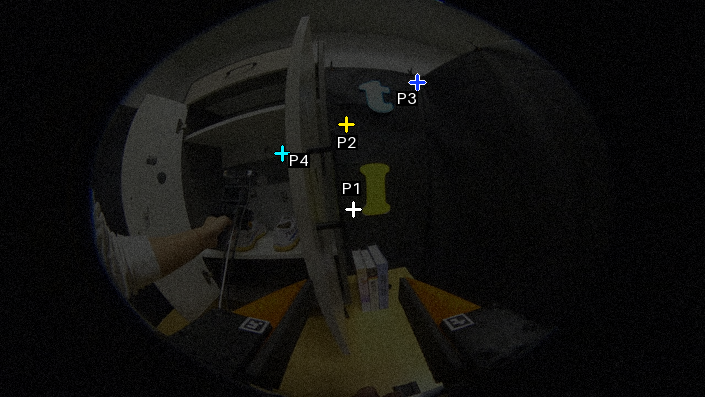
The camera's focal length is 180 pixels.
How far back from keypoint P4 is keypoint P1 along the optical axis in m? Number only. 0.33
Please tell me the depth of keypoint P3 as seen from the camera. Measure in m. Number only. 0.92
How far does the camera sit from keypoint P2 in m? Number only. 0.90
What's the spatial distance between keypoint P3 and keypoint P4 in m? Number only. 1.09
